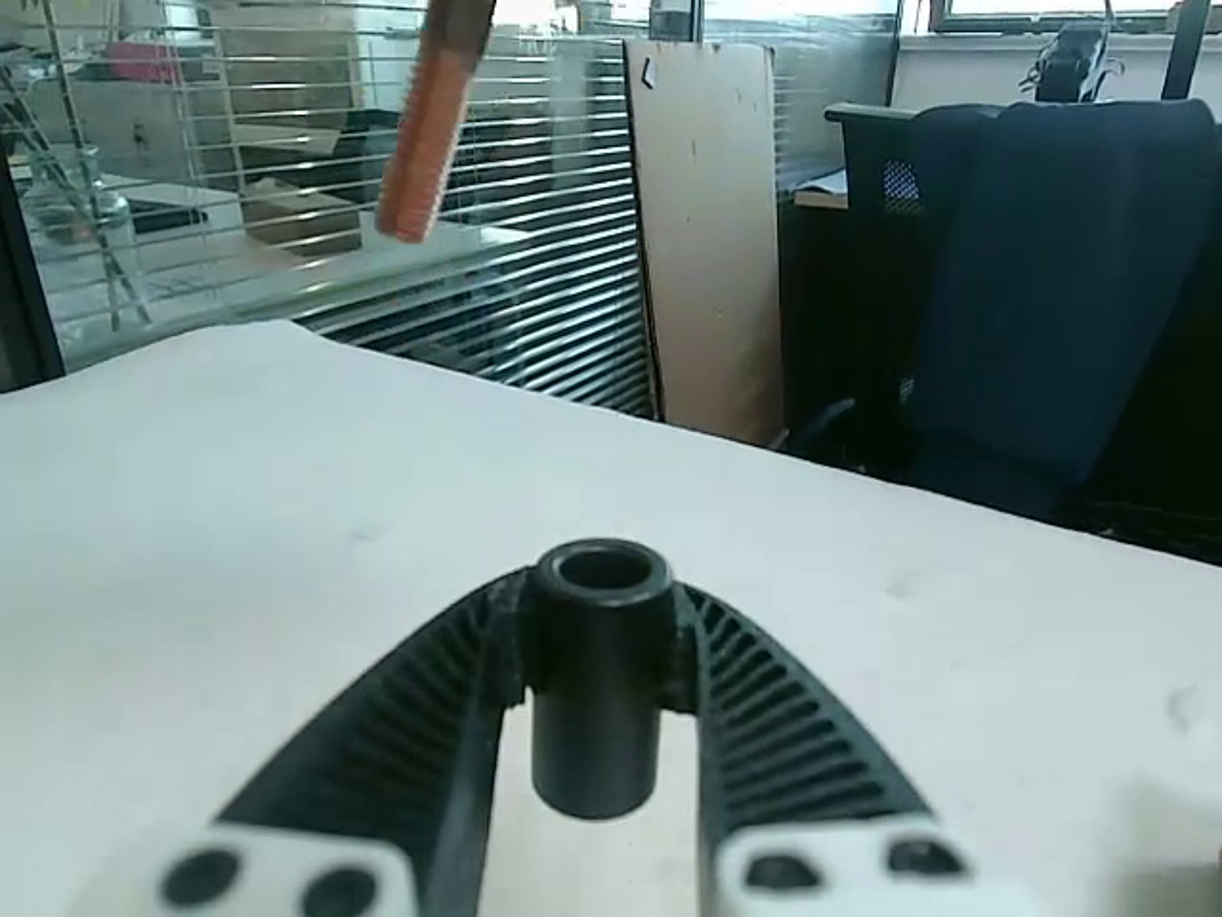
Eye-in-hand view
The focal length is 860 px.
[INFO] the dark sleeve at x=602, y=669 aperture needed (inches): 0.8
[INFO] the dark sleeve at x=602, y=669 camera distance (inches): 4.7
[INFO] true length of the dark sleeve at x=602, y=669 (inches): 1.7
